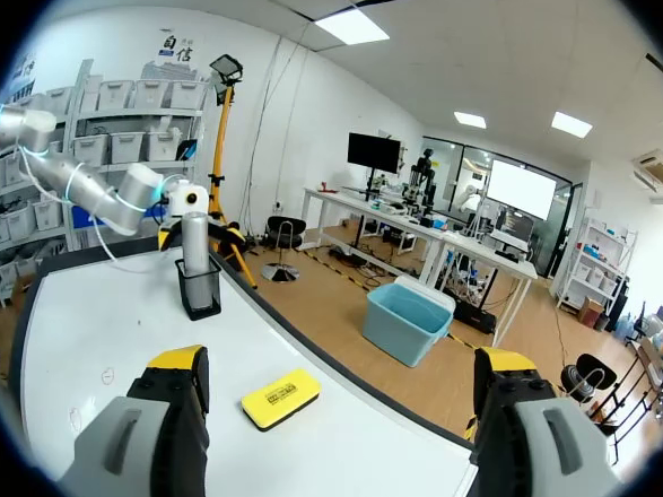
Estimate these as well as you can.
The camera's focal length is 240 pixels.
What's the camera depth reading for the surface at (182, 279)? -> Estimated at 14.3 in.
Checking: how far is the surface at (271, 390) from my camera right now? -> Approximately 10.7 in.
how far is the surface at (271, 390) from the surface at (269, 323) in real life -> It's about 7.0 in.
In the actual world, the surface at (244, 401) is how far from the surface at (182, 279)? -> The distance is about 9.4 in.
